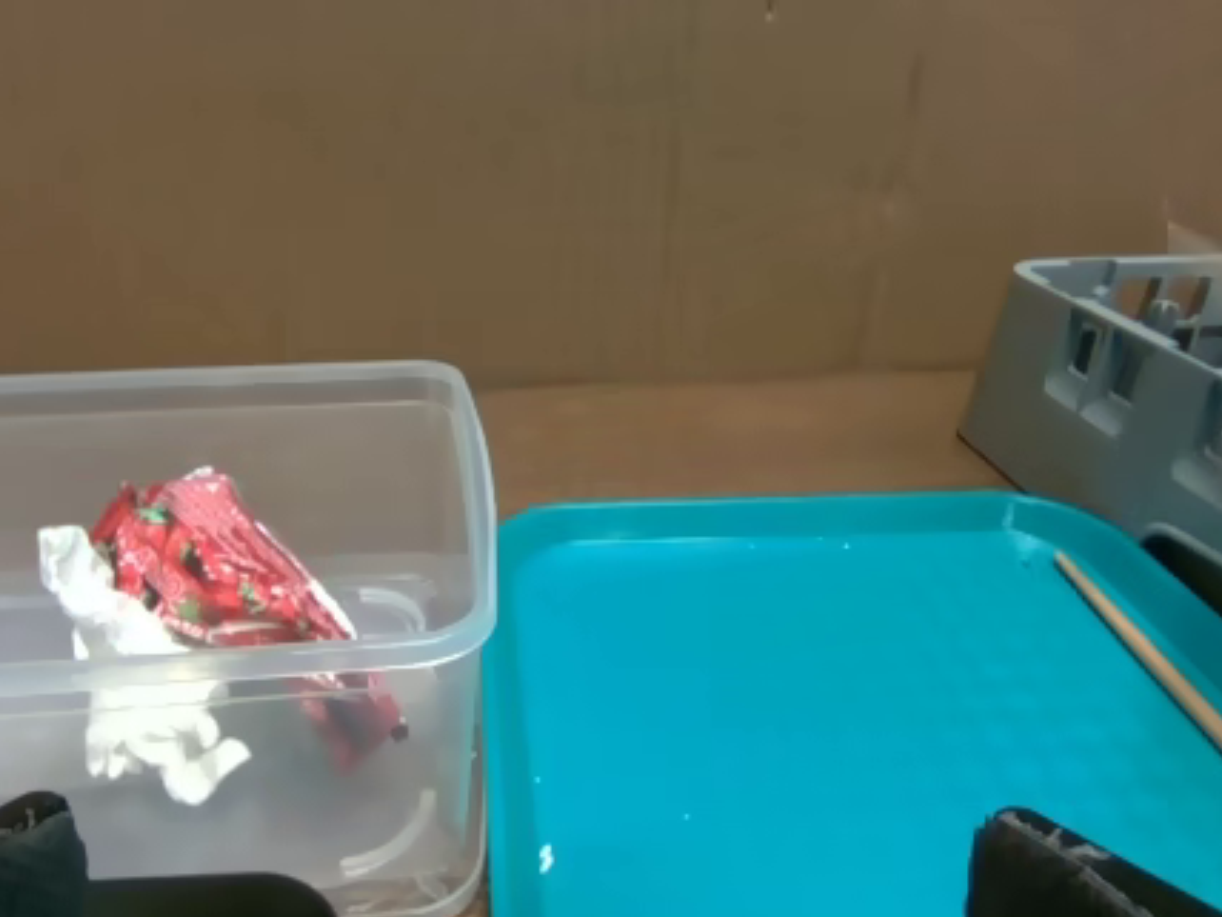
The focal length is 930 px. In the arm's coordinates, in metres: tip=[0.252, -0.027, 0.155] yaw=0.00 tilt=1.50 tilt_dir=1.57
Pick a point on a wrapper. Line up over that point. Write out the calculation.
Wrapper: at (201, 572)
Spot straight below the gripper: below the image
Error right in the image ≈ -0.107 m
Error up in the image ≈ 0.195 m
Image right, in the arm's axes = (cos(yaw), sin(yaw)) = (cos(0.00), sin(0.00)) = (1.000, 0.000)
Image up, in the arm's axes = (-sin(yaw), cos(yaw)) = (0.000, 1.000)
Move = error right · image right + error up · image up = -0.107 · (1.000, 0.000) + 0.195 · (0.000, 1.000) = (-0.107, 0.195) m
Goal = tip + move = (0.252, -0.027) + (-0.107, 0.195) = (0.145, 0.168) m
Length of the move = √((-0.107)² + 0.195²) = 0.222 m
Already lined up (within 0.02 m)? 0.222 ≥ 0.02, so no
